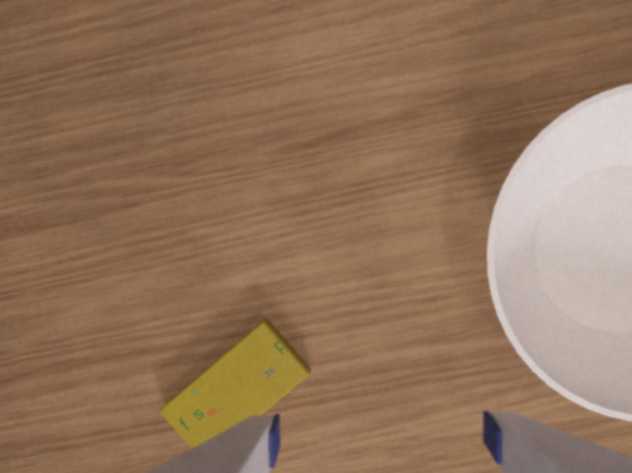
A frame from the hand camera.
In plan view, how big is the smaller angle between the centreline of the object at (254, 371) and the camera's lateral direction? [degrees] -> 41
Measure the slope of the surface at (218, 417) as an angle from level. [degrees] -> 0
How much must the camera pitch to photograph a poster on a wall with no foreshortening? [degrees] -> 85
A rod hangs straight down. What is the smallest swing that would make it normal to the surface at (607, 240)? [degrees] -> 0
